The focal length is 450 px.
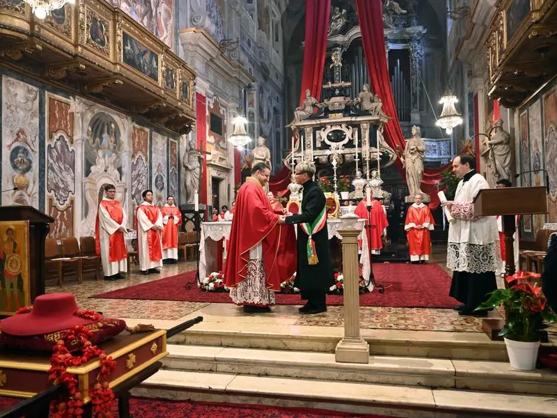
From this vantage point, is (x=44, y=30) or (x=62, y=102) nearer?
(x=44, y=30)

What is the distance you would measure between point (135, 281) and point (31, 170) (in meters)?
2.70

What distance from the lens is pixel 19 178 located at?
7.56 m

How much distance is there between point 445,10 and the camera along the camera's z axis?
2137cm

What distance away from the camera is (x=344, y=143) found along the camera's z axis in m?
16.3

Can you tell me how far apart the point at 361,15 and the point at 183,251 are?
10997 mm

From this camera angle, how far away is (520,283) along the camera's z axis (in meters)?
3.48

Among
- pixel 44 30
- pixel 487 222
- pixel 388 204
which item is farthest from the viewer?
pixel 388 204

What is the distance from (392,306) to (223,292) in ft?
8.44

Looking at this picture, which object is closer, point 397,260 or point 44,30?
point 44,30

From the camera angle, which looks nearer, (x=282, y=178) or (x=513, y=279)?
(x=513, y=279)

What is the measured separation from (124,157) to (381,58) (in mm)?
10605

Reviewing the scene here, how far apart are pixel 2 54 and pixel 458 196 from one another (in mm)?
7231

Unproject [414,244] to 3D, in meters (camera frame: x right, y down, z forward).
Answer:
(3.14, 0.83, 10.36)

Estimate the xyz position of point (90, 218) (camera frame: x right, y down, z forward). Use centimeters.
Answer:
(-406, 20, 956)

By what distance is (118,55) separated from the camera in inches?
353

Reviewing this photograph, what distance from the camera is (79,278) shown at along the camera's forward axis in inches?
312

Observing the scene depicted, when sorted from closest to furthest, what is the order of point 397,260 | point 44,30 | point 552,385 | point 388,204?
point 552,385, point 44,30, point 397,260, point 388,204

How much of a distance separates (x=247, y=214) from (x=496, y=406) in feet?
9.49

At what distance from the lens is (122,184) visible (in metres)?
10.7

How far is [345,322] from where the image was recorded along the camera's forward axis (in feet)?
12.2

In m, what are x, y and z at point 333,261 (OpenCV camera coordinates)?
(0.99, 0.94, 8.03)

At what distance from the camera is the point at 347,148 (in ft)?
53.9
